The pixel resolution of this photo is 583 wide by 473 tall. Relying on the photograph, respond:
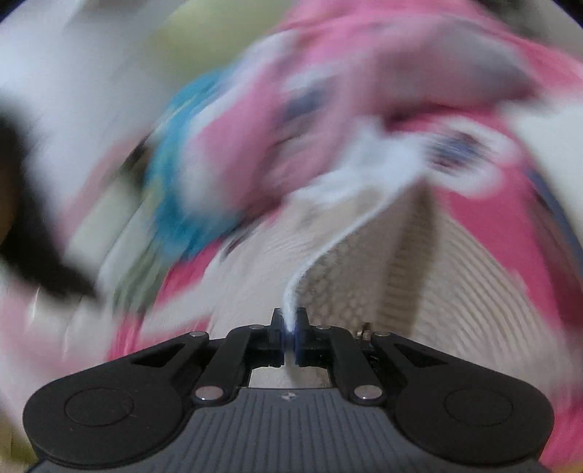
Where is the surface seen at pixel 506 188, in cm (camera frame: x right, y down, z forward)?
(32.5, -9.6, 30.6)

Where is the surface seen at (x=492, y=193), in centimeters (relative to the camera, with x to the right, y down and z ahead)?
(30.5, -8.9, 32.0)

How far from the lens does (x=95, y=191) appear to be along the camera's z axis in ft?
3.511

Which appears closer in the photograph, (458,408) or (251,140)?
(458,408)

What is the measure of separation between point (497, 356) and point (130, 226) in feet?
4.208

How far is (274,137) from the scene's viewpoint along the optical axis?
0.596m

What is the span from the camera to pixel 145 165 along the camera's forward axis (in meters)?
1.114

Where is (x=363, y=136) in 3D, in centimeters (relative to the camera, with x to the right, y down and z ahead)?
(16.4, -25.8, 55.3)

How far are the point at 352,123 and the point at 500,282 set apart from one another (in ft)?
1.485

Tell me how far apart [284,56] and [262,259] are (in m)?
0.482

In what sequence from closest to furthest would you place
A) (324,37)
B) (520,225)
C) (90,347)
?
(520,225)
(324,37)
(90,347)

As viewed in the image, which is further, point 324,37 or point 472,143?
point 324,37

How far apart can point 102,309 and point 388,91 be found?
121.1 centimetres

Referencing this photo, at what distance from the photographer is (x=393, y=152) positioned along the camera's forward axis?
1.703ft

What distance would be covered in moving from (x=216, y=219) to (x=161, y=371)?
0.712m

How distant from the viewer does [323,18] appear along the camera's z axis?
540 mm

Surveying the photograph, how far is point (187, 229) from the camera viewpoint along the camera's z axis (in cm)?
85.7

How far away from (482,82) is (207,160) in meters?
0.648

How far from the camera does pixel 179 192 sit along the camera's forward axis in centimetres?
78.2

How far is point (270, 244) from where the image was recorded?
0.613 meters

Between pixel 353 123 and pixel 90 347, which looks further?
pixel 90 347

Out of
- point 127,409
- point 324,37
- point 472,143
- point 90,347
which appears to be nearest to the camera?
point 127,409

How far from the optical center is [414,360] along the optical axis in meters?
0.074
